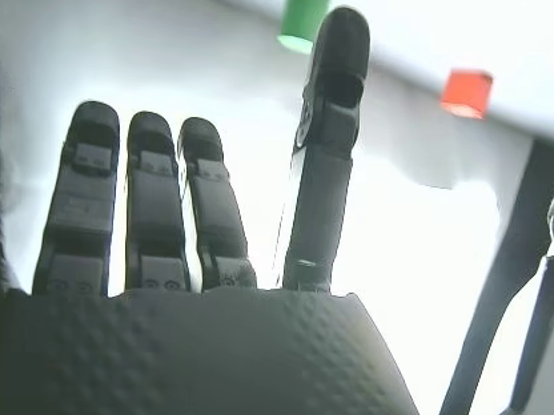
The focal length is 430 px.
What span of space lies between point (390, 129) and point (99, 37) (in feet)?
0.95

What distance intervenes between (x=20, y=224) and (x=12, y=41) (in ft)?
0.41

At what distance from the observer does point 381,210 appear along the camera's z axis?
49.7cm

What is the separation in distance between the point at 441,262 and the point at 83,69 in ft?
1.52

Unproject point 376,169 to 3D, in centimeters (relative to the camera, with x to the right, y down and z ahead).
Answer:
(11.1, -4.2, 47.8)

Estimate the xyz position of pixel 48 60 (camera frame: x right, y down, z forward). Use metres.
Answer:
(-0.155, -0.100, 0.309)

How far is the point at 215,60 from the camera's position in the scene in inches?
13.99

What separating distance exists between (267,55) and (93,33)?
0.433ft

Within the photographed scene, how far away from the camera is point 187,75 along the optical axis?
350 millimetres

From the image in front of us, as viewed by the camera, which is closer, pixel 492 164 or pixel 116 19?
pixel 116 19

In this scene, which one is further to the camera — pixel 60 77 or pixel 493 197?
pixel 493 197

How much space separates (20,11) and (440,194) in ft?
1.48

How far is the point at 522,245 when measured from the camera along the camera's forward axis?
61.5cm

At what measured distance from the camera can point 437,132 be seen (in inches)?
19.66

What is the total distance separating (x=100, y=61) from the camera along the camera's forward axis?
1.051 feet

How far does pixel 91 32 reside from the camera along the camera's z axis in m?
0.31

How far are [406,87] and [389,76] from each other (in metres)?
0.03

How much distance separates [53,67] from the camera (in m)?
0.31

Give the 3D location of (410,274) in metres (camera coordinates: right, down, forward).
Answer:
(0.174, 0.087, 0.538)

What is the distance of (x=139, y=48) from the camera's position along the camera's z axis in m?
0.33
